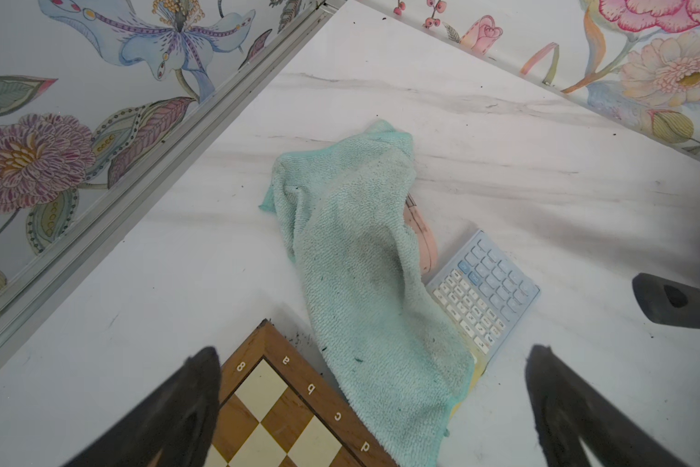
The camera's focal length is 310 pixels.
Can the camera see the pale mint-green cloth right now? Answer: Yes
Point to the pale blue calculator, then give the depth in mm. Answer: column 481, row 294, 285 millimeters
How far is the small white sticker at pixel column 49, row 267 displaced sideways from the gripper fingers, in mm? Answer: I don't see any small white sticker in this image.
